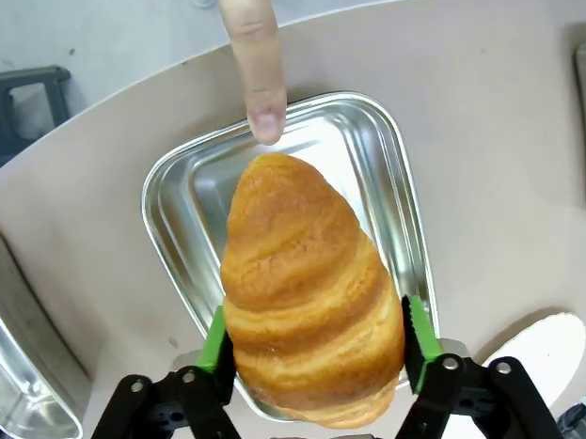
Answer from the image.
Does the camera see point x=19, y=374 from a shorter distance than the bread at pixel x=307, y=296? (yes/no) No.
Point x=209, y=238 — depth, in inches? 8.3 inches.
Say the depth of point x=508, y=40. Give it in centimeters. 19.3 centimeters.
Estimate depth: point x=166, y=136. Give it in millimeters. 194 millimeters.
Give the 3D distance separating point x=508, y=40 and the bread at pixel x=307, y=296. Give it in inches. 9.5 inches.
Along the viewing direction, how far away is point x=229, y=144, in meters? 0.187 meters.
